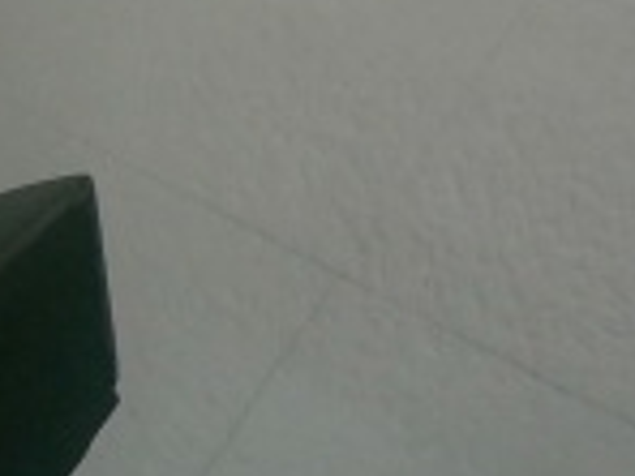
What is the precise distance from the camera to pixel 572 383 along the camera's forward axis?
0.183 meters

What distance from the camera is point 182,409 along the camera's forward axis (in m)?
0.207

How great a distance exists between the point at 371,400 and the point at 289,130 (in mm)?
73

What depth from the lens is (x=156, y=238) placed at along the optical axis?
230 mm

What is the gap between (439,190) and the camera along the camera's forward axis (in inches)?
8.35

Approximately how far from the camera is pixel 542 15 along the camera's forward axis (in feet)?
0.740

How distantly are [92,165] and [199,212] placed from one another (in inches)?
1.39

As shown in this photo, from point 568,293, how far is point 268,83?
0.097 metres

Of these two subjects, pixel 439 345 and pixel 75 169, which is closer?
pixel 439 345

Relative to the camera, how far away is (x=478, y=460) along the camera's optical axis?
182mm

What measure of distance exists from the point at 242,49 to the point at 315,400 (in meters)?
0.100

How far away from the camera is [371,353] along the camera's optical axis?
0.199 metres

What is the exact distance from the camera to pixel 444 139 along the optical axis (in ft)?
0.716

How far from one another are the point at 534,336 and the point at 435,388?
0.074 feet

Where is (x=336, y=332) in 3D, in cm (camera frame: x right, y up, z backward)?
(0.5, -2.0, -20.4)

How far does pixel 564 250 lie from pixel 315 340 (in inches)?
2.23

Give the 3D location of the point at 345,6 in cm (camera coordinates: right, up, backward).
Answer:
(0.8, 6.2, -24.6)

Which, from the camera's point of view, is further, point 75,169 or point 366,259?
point 75,169

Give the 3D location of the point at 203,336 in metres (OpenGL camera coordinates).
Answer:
(-0.024, -0.021, -0.214)

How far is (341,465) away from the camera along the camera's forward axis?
0.191 metres
